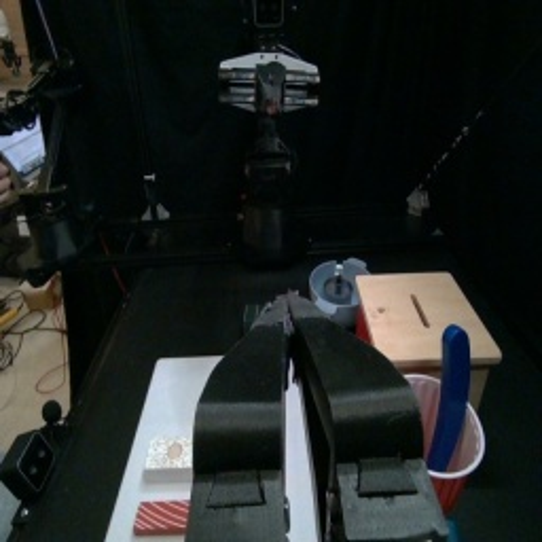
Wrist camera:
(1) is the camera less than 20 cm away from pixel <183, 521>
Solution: Nope.
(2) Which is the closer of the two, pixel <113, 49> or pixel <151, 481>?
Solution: Pixel <151, 481>.
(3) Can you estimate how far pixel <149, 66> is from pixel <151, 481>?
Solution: Roughly 67.6 cm.
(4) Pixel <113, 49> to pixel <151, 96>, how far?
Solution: Roughly 10.6 cm.
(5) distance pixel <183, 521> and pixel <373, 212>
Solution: Roughly 69.9 cm.
